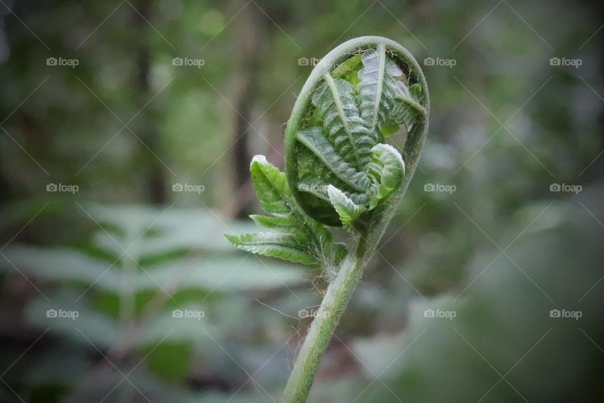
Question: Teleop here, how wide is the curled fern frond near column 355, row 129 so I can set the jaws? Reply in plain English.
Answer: That'd be about 3 centimetres.

